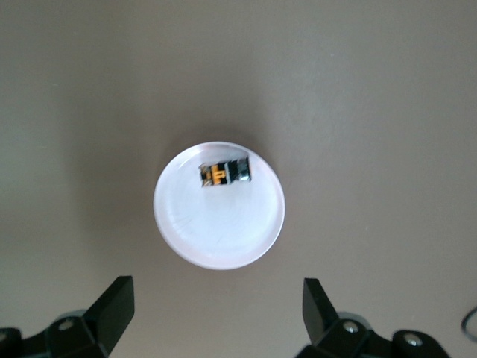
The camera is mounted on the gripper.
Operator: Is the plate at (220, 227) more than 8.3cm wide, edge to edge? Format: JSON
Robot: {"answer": true}
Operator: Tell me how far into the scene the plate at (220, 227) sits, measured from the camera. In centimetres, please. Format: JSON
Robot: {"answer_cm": 41.6}
